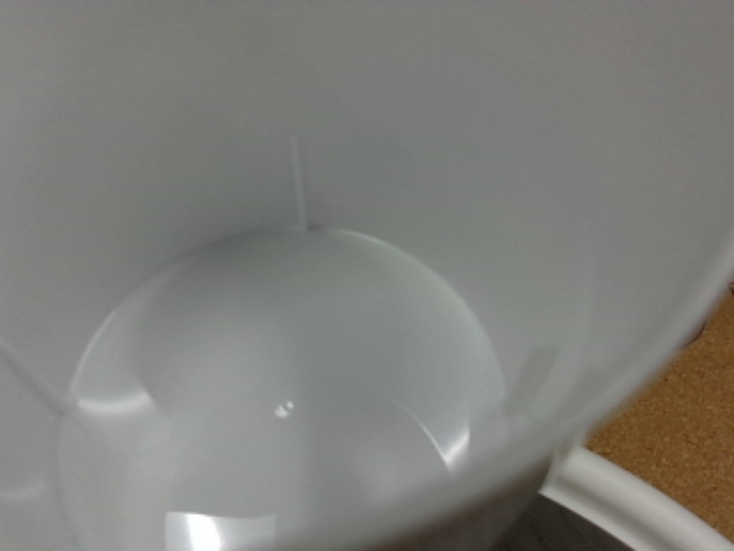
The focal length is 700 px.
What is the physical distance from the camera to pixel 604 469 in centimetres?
20.3

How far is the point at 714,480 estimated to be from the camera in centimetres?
41.7

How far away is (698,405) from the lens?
453 millimetres

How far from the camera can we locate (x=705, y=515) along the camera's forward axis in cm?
40.0

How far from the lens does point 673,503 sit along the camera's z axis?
19.7cm

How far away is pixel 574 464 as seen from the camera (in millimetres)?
205
